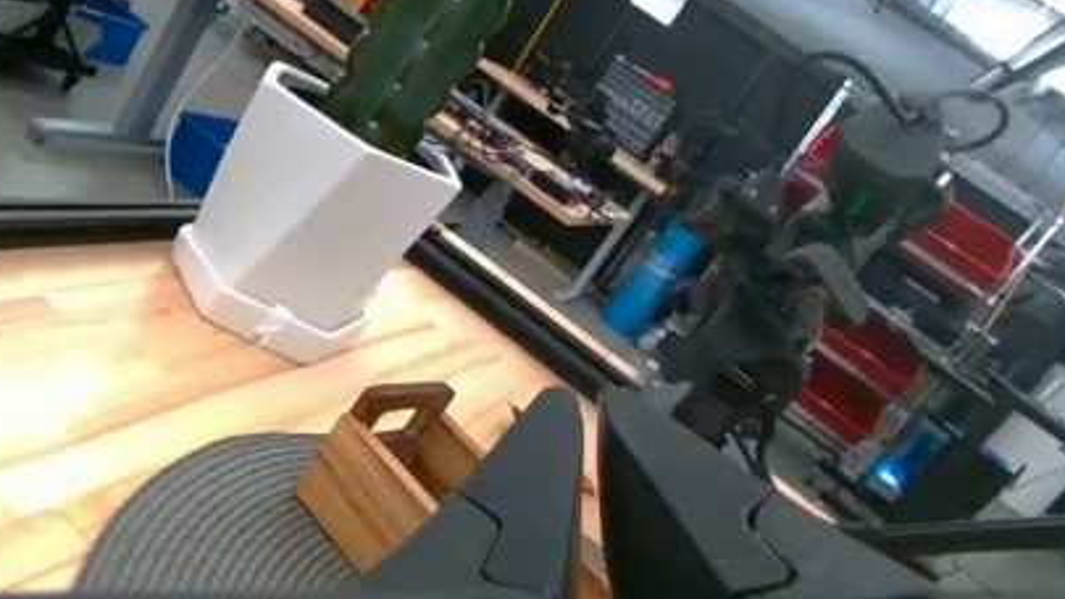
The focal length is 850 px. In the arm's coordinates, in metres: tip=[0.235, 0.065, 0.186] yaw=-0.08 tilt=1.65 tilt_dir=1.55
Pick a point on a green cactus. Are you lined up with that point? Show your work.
Green cactus: at (416, 51)
Going straight down, the gripper lands: below the image
Gap right in the image: about -0.087 m
Gap up in the image: about 0.396 m
Image right, in the arm's axes = (cos(yaw), sin(yaw)) = (cos(-0.08), sin(-0.08)) = (0.997, -0.080)
Image up, in the arm's axes = (-sin(yaw), cos(yaw)) = (0.080, 0.997)
Move = gap right * image right + gap up * image up = -0.087 * (0.997, -0.080) + 0.396 * (0.080, 0.997) = (-0.055, 0.402) m
New position = tip + move = (0.235, 0.065) + (-0.055, 0.402) = (0.180, 0.467) m
Length of the move = sqrt((-0.055)^2 + 0.402^2) = 0.406 m
Lined up (within 0.02 m)? 0.406 >= 0.02, so no
